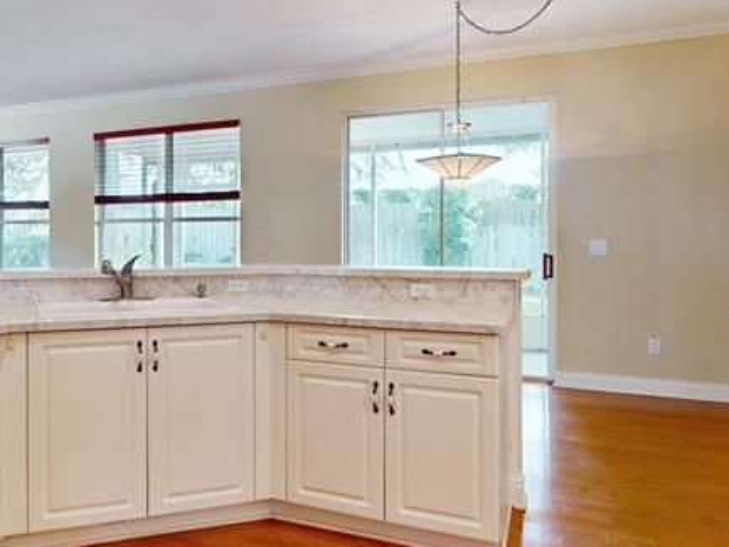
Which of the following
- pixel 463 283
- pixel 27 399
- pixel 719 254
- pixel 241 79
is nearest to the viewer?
pixel 27 399

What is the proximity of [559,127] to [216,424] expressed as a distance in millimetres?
3939

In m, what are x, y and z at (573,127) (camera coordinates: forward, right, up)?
(5.42, 1.54, 1.17)

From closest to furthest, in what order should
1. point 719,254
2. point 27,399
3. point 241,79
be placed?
point 27,399 < point 719,254 < point 241,79

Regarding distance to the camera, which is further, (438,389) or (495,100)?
(495,100)

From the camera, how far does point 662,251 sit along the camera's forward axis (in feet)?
17.5

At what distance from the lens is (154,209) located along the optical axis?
6673mm

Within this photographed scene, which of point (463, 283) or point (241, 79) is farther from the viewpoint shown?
point (241, 79)

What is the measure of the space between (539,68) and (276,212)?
2602mm

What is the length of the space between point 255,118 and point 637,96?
325 cm

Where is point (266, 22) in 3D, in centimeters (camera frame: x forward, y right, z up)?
(458, -74, 183)

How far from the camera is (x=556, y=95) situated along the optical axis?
544 cm

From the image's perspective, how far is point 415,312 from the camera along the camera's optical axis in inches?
107

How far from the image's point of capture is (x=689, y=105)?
5191 mm

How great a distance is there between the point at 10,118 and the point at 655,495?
711 cm

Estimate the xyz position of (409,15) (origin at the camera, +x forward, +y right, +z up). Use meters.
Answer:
(4.59, 0.27, 1.81)

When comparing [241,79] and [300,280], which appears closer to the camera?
[300,280]

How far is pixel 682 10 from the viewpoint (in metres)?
4.78

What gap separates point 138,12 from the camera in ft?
13.6

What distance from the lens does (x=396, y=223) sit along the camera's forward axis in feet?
20.1

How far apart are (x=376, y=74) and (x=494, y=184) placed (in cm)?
141

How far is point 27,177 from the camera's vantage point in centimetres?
703

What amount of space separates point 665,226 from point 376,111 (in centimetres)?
243
